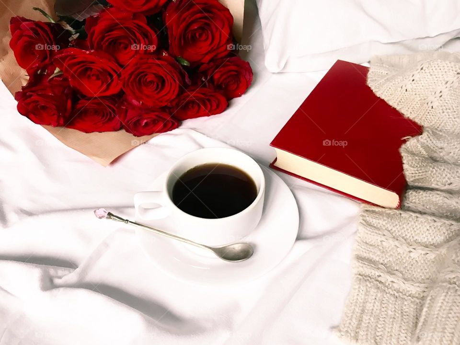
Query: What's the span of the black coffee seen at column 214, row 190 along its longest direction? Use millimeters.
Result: I'd put the black coffee seen at column 214, row 190 at 72 millimeters.
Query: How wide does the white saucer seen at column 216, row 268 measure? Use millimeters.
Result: Maybe 127 millimeters.
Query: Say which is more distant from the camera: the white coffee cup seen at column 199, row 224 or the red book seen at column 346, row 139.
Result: Farther: the red book
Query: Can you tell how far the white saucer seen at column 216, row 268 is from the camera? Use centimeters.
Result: Maybe 50.7 centimeters.
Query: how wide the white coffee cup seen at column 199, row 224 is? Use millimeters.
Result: 79 millimeters, roughly.
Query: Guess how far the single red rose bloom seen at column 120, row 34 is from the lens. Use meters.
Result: 0.580 meters from the camera.
